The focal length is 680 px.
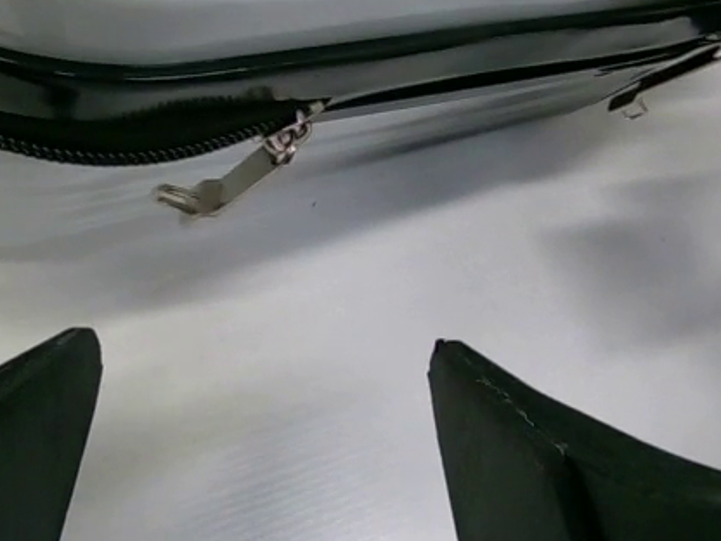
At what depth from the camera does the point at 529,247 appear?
348 mm

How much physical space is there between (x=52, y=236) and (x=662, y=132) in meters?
0.38

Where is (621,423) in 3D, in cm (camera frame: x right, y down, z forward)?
(12.6, 7.6, 34.5)

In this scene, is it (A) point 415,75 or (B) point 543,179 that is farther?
(B) point 543,179

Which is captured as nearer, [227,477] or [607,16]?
[607,16]

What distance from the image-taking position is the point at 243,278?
0.833 ft

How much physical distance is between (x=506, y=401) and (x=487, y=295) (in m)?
0.22

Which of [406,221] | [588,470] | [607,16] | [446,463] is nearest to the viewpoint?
[588,470]

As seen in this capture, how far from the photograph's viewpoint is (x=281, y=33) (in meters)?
0.12

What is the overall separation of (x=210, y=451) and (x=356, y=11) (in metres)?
0.16

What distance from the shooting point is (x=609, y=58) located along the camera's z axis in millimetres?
227

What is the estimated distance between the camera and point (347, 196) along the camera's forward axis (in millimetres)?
294

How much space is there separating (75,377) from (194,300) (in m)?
0.11

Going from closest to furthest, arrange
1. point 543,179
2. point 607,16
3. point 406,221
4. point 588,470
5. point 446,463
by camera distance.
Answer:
point 588,470 → point 446,463 → point 607,16 → point 406,221 → point 543,179

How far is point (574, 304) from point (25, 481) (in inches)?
11.68

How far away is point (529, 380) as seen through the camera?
320 mm

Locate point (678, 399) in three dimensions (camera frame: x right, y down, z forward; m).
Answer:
(0.166, 0.069, 0.376)

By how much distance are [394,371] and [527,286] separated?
0.10m

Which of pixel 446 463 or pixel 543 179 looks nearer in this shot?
pixel 446 463

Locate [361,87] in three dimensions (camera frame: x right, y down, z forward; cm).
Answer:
(0.0, -3.9, 14.7)

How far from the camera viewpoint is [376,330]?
27.9 centimetres

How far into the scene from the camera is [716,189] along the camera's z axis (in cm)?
46.0

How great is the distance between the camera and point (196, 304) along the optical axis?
0.24 metres
